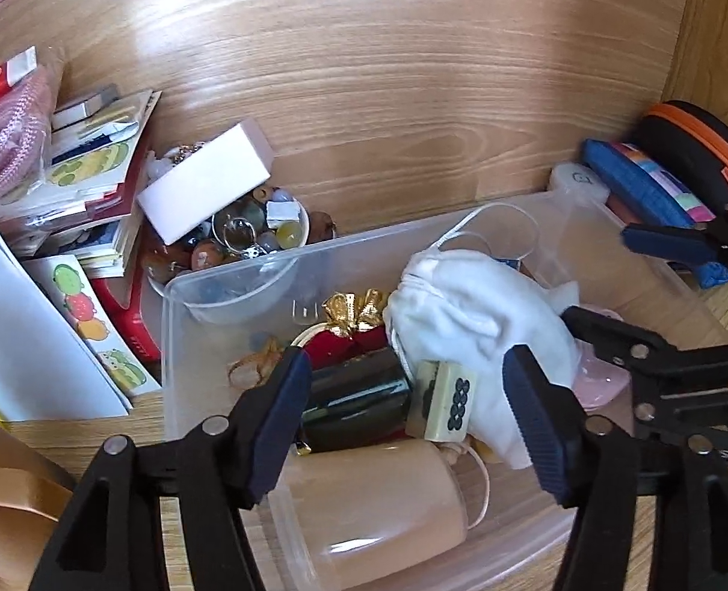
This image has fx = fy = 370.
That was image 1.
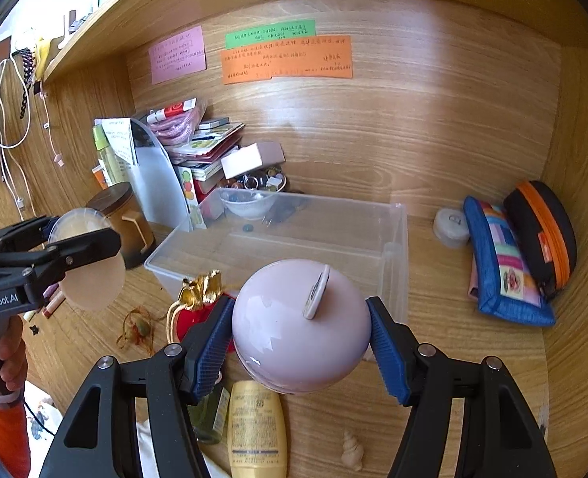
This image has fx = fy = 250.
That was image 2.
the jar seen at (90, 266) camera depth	11.6 cm
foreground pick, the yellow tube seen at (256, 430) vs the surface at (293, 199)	The yellow tube seen at (256, 430)
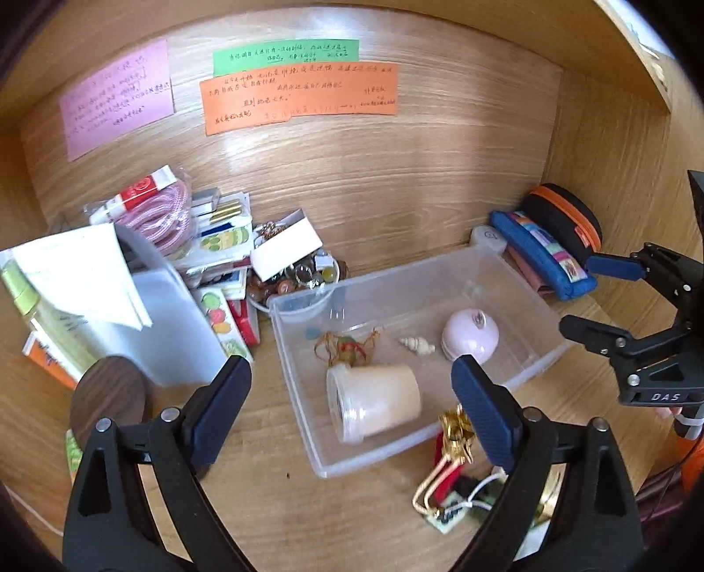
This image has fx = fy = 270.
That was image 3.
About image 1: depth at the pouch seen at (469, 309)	15.5 cm
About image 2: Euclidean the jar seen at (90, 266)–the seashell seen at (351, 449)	23.9 cm
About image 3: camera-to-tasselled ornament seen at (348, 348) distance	27.1 cm
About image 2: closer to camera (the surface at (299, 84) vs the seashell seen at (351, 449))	The seashell seen at (351, 449)
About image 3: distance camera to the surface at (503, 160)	35.0 cm
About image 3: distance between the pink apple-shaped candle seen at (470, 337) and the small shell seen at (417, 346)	5.7 cm
